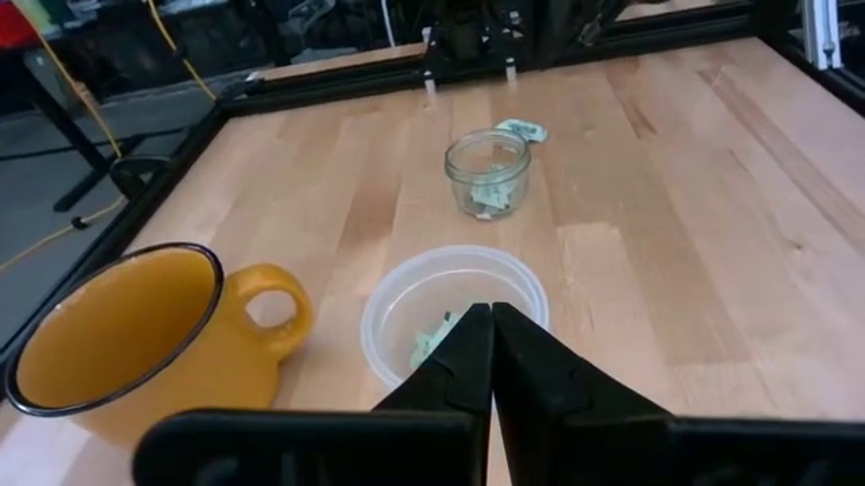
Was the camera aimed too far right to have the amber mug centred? Yes
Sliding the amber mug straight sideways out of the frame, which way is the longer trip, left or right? Right
